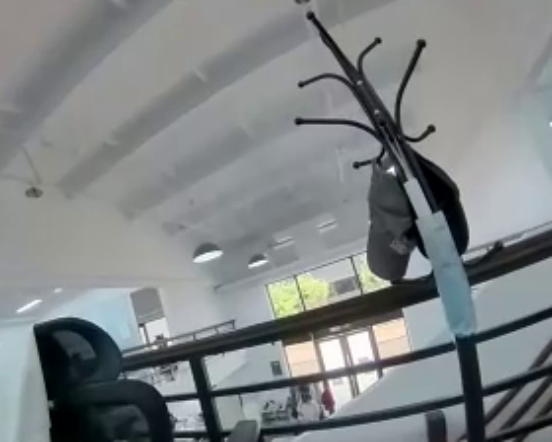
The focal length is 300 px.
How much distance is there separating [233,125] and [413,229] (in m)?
3.729

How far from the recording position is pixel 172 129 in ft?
12.278

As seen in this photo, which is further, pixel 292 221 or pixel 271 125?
pixel 292 221

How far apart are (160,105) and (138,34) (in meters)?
0.992

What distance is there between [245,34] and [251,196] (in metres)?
2.872

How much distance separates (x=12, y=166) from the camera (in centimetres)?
259.4

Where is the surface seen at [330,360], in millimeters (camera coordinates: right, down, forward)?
(1200, 2622, 5747)

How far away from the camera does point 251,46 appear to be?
3235 millimetres

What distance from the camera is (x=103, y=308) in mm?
4661

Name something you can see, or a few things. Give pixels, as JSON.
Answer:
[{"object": "pale blue strip", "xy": [446, 267]}]

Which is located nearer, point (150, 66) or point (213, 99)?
point (150, 66)

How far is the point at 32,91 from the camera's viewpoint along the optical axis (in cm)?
216.9

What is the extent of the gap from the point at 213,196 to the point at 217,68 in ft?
7.765

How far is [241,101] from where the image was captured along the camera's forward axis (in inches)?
151.98

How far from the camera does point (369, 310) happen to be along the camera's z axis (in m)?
0.986

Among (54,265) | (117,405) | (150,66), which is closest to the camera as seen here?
(117,405)

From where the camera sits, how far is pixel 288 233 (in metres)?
6.576

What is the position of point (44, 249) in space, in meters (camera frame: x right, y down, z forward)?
(-3.048, 0.239, 3.219)
